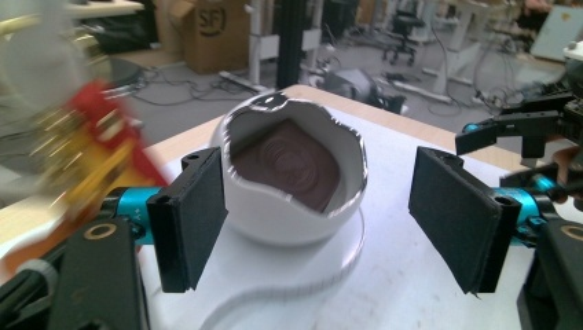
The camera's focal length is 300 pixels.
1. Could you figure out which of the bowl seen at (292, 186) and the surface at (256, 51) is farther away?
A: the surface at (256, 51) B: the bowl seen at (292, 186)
A
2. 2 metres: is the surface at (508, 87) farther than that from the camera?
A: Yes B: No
A
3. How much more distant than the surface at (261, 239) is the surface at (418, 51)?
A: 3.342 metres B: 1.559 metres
A
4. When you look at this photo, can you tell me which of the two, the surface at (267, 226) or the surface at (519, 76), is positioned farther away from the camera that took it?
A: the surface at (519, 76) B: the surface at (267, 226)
A
